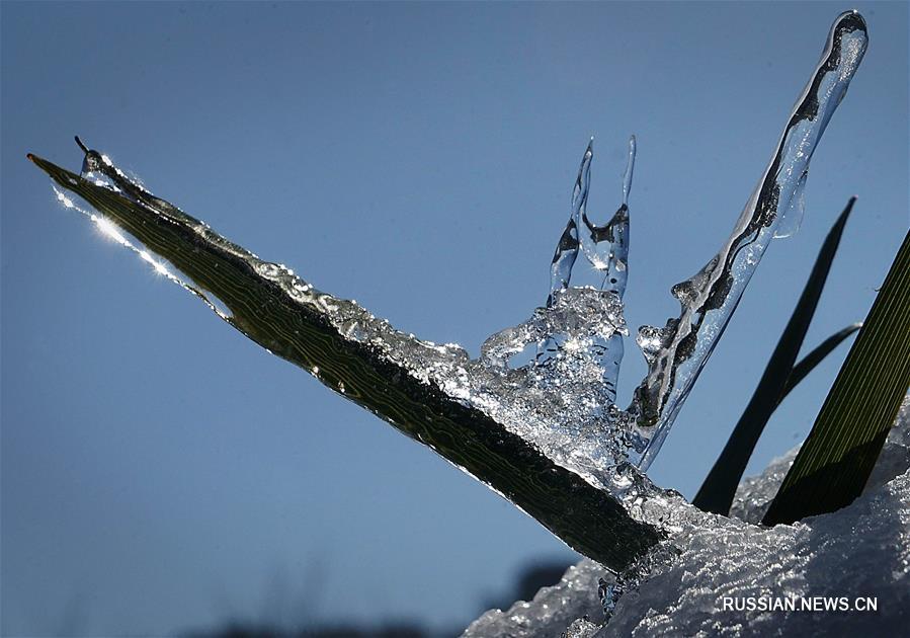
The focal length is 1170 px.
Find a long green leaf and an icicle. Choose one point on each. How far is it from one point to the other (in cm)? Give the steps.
Long green leaf: pixel (373, 372), depth ≈ 17.1 cm
Icicle: pixel (742, 246), depth ≈ 20.1 cm
Difference across the image ≈ 6.4 cm
Depth difference = 20.1 - 17.1 = 3.0 cm
Distance = √(difference across the image² + depth difference²) = √(6.4² + 3.0²) = 7.1 cm
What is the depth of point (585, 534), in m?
0.18
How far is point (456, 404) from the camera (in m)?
0.17
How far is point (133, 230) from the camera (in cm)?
17.1
